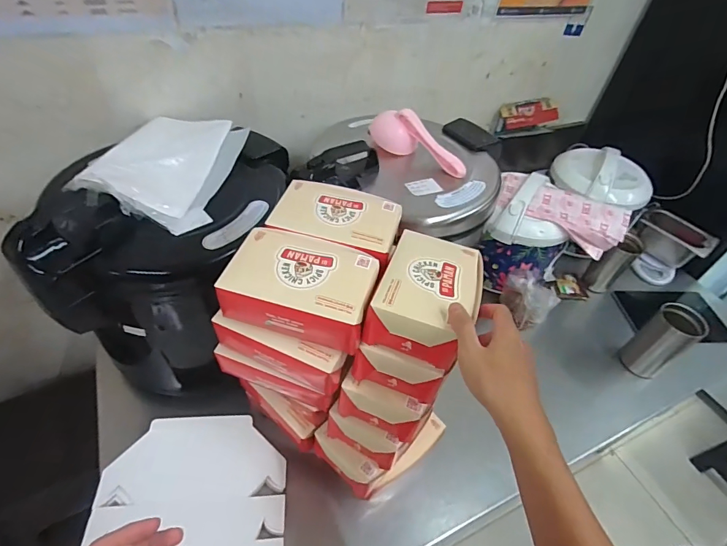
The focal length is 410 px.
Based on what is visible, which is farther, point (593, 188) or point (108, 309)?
point (593, 188)

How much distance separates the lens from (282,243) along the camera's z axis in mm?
526

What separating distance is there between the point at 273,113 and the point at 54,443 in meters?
0.949

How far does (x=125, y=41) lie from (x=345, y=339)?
0.630 m

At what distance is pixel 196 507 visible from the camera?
71.0cm

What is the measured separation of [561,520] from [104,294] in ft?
2.124

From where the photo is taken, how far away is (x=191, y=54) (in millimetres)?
735

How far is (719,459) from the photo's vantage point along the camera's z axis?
152.6cm

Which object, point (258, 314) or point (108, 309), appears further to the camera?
point (108, 309)

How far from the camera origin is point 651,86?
3.715 ft

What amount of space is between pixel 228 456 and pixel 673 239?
1212mm

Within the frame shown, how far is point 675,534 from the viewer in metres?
1.399

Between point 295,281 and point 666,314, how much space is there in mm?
806

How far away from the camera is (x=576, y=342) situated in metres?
1.009

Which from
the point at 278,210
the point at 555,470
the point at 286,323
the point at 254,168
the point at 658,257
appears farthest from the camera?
the point at 658,257

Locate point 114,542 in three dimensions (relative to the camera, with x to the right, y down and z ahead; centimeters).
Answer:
(-20.1, 21.8, 32.8)

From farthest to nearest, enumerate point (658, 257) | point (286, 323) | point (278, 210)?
point (658, 257) > point (278, 210) > point (286, 323)

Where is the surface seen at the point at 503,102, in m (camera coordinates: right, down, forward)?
(0.389, -0.472, 1.128)

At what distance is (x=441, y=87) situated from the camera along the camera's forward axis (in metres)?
1.007

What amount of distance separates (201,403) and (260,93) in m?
0.629

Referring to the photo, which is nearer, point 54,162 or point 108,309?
point 108,309

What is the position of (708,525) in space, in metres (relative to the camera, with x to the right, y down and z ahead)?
(1.272, 0.929, 1.497)

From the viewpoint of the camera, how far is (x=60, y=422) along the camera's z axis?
3.308 feet
